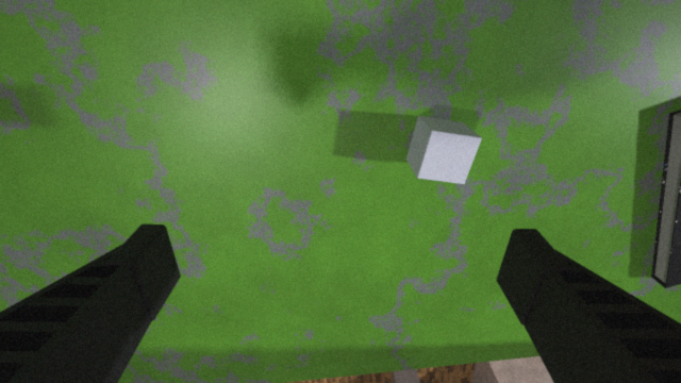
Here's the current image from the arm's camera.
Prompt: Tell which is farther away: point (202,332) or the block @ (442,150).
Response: point (202,332)

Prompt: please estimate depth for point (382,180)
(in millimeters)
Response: roughly 221mm

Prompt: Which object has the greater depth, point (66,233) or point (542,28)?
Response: point (66,233)

